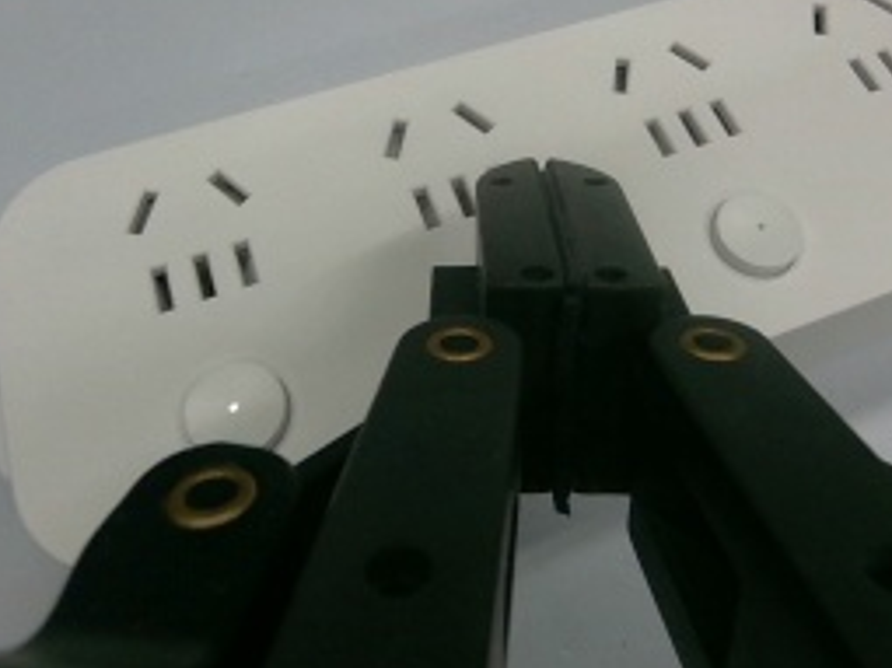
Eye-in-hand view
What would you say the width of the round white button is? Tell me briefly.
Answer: For the round white button, the width is 0.6 in.
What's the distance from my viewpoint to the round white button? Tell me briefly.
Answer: The round white button sits 4.8 in from the camera.
